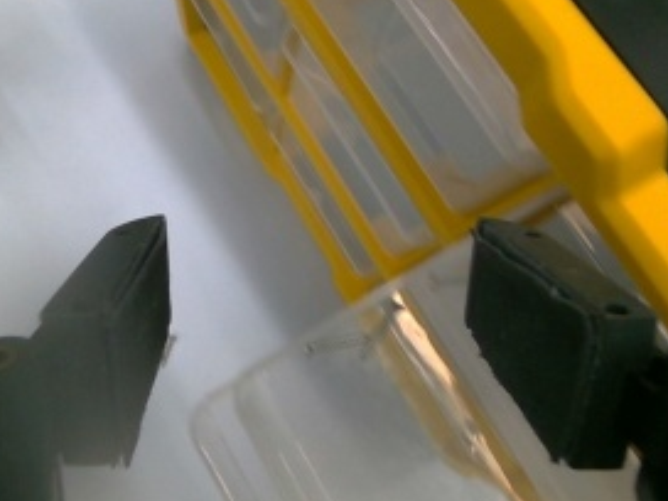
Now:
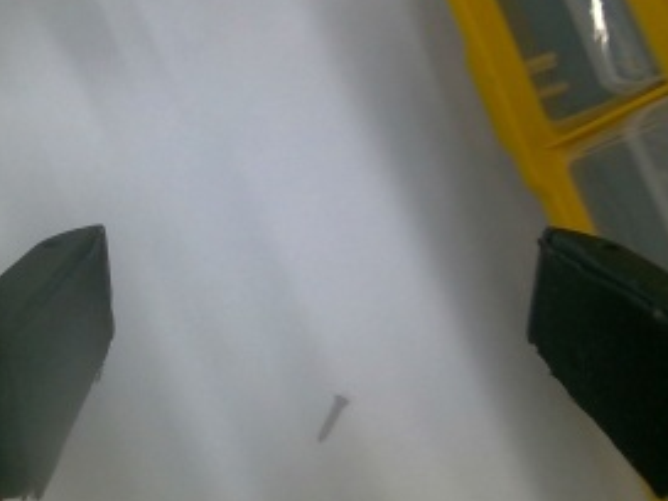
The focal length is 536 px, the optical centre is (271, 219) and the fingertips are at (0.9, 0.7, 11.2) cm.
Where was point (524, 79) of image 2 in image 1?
[255, 114]
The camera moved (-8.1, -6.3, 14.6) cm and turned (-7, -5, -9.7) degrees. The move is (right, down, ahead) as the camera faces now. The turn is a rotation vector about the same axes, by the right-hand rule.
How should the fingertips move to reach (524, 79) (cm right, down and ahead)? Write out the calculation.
Same point in image 1: (255, 114)
Lens distortion: small
With the camera's turn undone = (255, 114) rotated by (7, 5, 9.7) degrees = (326, 47)
Parallax in x = 326 - 524 = -198 px
Pixels from centre = 326 - 271 = 55 px
Depth = (focal length * move right - pixels from centre * move ahead) / parallax = (536 * (-8.1) - 55 * 14.6) / (-198) = (-4341.6 - 803) / (-198) = -5144.6 / (-198) = 26.0 cm
Right of the camera: about 12.4 cm
Down from the camera: about -6.9 cm
Offset = (right, down, depth) - fingertips = (12.4, -6.9, 26.0) - (0.9, 0.7, 11.2) = (11.5, -7.6, 14.8) cm
Between the fingers? no
